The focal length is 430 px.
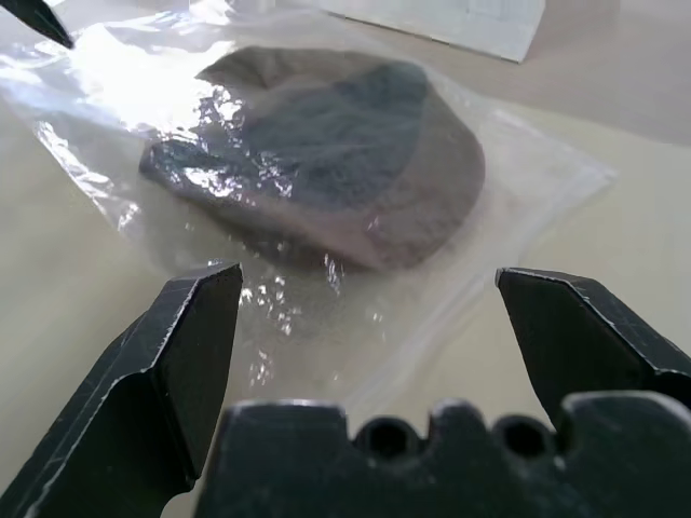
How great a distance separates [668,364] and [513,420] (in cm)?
2.4

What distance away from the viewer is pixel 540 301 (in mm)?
84

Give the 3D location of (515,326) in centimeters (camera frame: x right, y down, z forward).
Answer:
(4.0, 1.5, 9.6)

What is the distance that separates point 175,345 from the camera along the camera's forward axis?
0.206ft

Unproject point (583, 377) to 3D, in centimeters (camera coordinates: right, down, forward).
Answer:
(4.1, 2.0, 7.1)

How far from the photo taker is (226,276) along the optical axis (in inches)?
3.55

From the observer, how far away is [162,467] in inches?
2.46

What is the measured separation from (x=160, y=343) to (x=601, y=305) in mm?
69

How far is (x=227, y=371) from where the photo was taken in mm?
87

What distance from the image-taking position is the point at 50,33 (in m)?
0.197

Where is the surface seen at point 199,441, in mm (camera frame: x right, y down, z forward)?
(-22, 29, 68)

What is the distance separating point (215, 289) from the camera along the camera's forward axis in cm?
8.2

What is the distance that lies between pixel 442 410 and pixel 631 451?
21 millimetres

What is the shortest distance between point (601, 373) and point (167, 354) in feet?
0.218

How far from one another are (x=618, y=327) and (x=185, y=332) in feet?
0.218

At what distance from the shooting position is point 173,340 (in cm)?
6.2

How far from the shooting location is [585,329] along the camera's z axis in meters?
0.070
